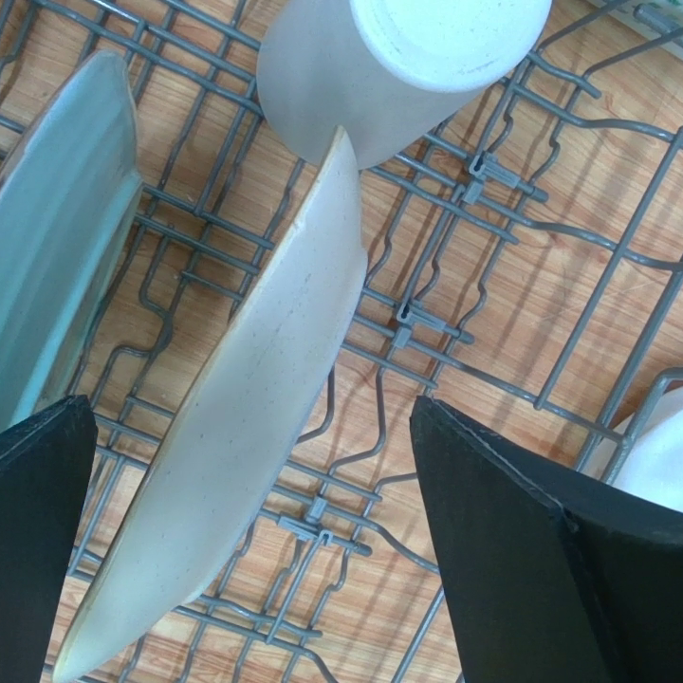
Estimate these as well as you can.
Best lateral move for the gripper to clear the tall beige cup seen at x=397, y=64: left.
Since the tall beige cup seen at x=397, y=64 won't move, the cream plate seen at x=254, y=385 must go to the right in the image to meet it.
